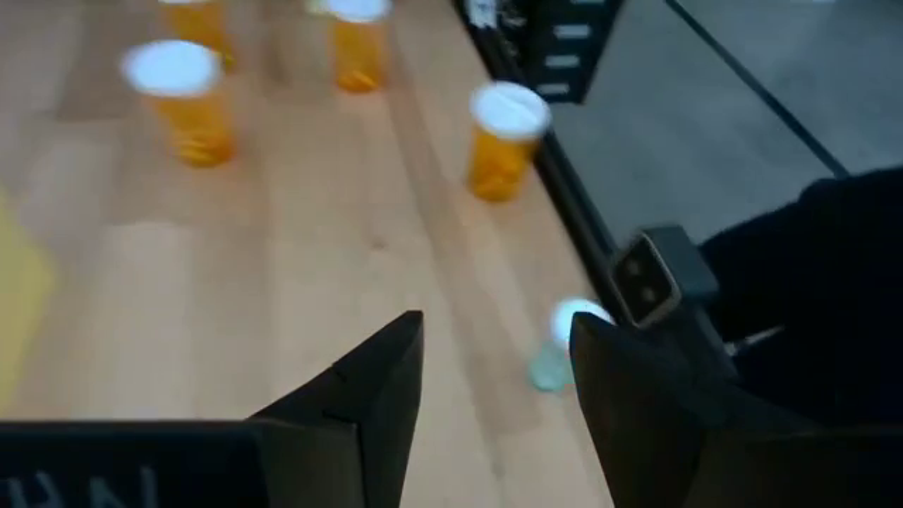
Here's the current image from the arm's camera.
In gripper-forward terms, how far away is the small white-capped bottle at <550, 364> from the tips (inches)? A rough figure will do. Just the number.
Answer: 4
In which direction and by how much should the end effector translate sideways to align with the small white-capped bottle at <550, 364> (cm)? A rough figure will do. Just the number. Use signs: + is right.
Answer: +4
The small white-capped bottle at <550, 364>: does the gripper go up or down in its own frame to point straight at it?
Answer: down
